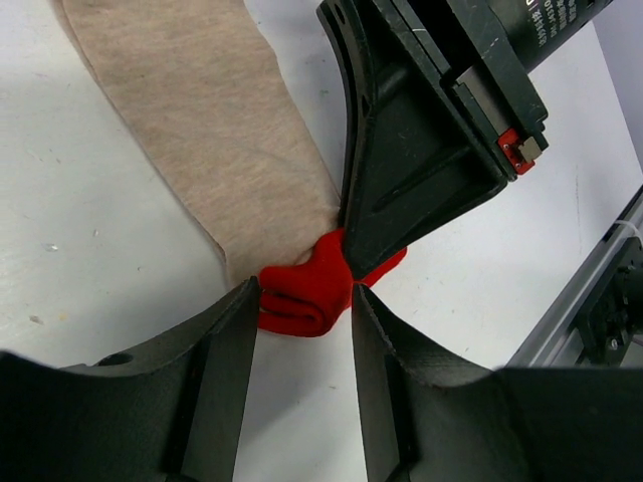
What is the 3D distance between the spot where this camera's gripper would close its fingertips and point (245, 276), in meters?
0.035

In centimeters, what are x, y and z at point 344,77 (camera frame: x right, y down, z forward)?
(1.1, -7.5, 17.7)

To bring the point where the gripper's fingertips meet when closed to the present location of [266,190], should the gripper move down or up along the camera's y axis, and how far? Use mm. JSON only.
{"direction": "up", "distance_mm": 42}

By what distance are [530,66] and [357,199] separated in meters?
0.086

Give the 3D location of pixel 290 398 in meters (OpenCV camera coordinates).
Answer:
(-0.013, 0.070, 0.178)

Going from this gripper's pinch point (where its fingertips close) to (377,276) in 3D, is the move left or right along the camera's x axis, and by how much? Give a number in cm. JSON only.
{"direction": "right", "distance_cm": 3.6}

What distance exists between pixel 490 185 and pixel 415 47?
64 millimetres

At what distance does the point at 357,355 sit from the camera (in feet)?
0.423

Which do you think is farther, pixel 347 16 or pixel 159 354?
pixel 347 16

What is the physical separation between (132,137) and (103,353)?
0.084 metres

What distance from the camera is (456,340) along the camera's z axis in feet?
0.827

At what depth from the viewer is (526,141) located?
0.148 m

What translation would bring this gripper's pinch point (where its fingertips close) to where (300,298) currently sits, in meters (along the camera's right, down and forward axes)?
(-0.002, 0.005, 0.015)

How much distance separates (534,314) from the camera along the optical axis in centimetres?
31.4

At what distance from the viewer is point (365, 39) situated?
140 mm

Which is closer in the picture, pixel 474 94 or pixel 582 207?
pixel 474 94

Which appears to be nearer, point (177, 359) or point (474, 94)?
point (177, 359)

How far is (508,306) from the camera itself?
0.963ft

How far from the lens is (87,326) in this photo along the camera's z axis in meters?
0.137

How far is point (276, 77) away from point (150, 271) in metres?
0.112

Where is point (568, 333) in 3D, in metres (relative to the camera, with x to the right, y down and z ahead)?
(0.215, 0.078, 0.338)

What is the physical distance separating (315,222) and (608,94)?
541mm

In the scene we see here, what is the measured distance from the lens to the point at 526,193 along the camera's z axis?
33.8cm

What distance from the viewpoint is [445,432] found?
5.0 cm

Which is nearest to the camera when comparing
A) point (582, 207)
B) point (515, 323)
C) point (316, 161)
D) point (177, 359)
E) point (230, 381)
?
point (177, 359)

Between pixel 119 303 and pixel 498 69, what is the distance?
0.522 feet

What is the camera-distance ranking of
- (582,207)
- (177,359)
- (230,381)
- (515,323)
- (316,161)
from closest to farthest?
1. (177,359)
2. (230,381)
3. (316,161)
4. (515,323)
5. (582,207)
